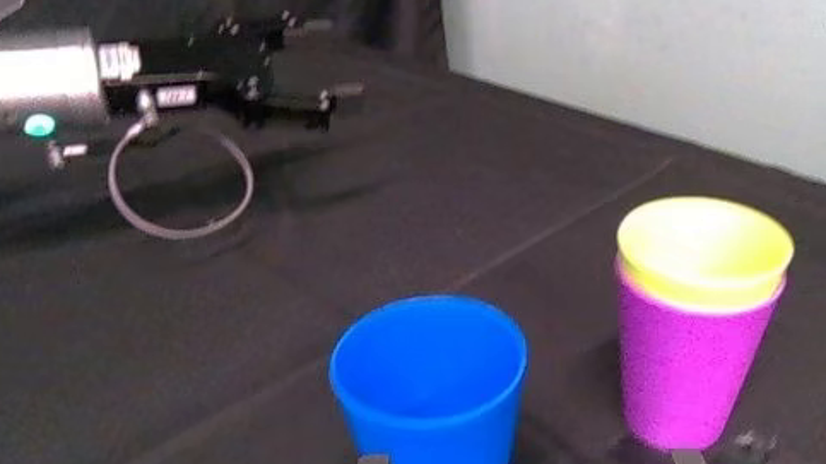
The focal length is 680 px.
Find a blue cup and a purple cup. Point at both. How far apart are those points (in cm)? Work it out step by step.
Blue cup: pixel (430, 372), depth ≈ 26.0 cm
Purple cup: pixel (688, 358), depth ≈ 25.1 cm
Gap in the image plane ≈ 9.7 cm
Depth gap = 26.0 - 25.1 = 0.9 cm
Total distance = √(gap in the image plane² + depth gap²) = √(9.7² + 0.9²) = 9.7 cm
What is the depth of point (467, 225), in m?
0.461
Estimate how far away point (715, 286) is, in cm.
22.9
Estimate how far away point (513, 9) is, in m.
1.031
